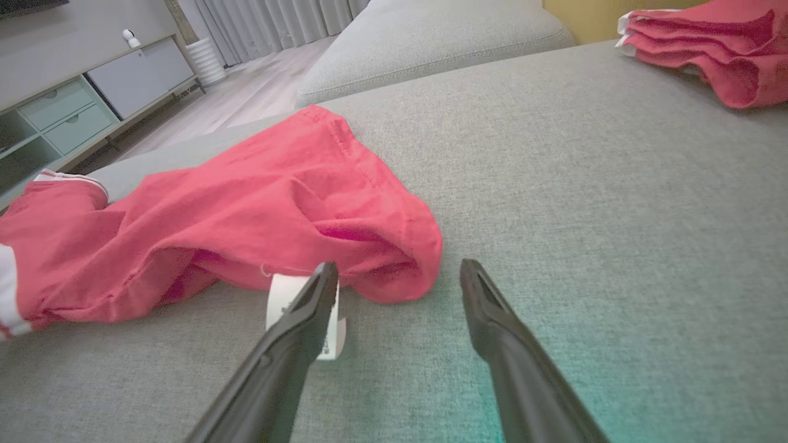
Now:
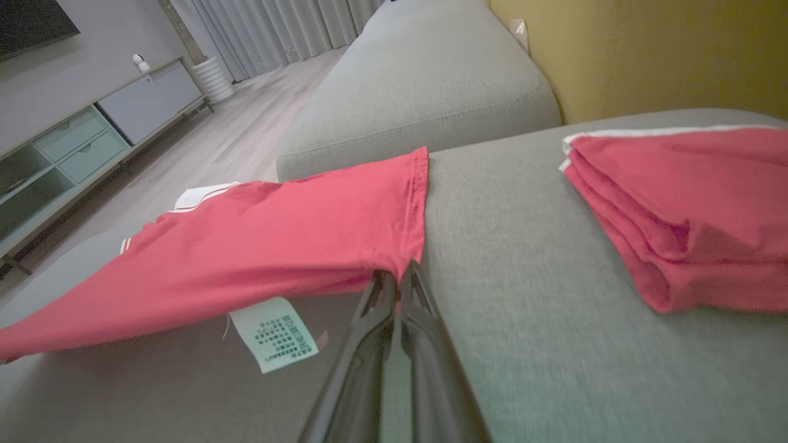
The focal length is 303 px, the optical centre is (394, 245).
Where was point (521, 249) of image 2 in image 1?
[599, 92]
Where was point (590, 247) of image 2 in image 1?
[664, 86]
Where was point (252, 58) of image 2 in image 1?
[245, 43]
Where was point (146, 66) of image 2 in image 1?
[137, 42]
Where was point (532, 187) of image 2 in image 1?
[592, 62]
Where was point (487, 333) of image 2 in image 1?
[586, 139]
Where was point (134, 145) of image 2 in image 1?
[123, 120]
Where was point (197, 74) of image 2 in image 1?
[189, 54]
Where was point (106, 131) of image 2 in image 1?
[95, 103]
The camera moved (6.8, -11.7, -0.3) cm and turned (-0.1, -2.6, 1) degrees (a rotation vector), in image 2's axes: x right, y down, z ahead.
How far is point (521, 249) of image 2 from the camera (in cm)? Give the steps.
Same point in image 1: (599, 92)
Lens distortion: small
Corrected for the turn = (599, 92) rotated by (0.1, 2.6, -1) degrees = (617, 83)
Shift in y = 83 - 249 = -166 px
Pixels from centre = 83 - 245 = -162 px
Depth = (focal length · move down - pixels from centre · move ahead) / shift = (303 · (-11.7) - (-162) · (-0.3)) / (-166) = (-3545.1 - 48.6) / (-166) = -3593.7 / (-166) = 21.6 cm
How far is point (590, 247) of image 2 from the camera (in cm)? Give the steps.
Same point in image 1: (664, 86)
Lens distortion: too large to triangulate
Estimated depth ≈ 19.9 cm
